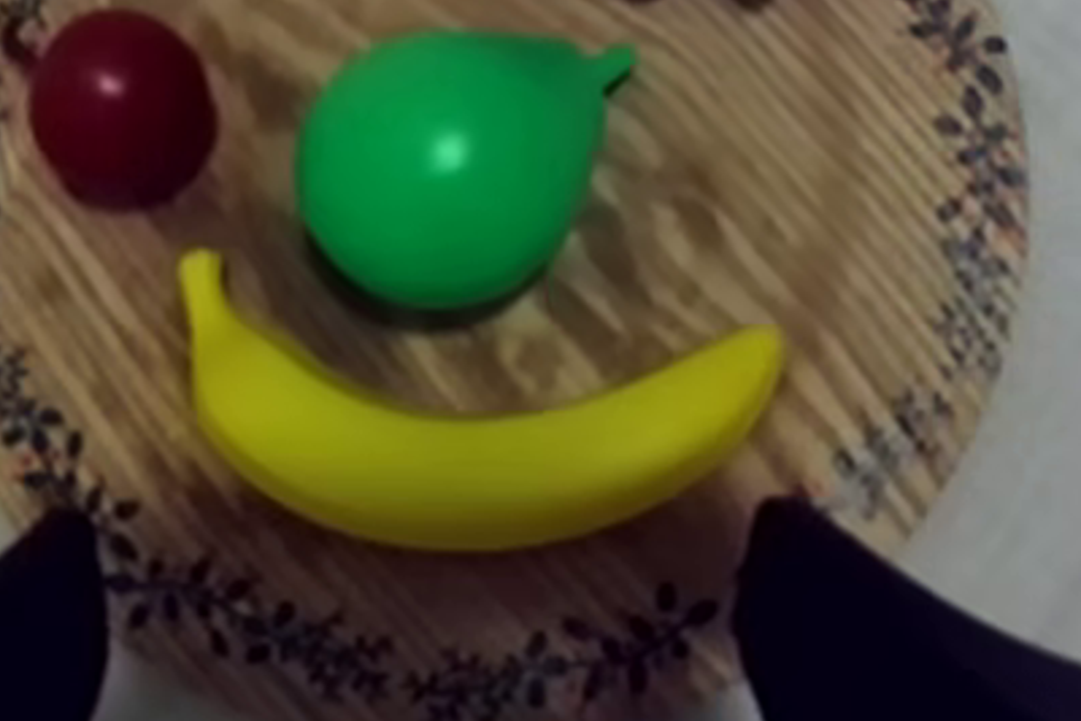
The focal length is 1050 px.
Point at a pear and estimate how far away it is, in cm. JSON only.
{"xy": [455, 125], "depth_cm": 22.3}
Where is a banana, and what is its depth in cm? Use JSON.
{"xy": [422, 482], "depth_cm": 24.5}
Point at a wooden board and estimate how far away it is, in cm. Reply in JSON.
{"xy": [806, 209], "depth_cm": 27.2}
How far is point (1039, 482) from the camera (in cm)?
25.3
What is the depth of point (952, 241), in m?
0.260
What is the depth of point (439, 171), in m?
0.223
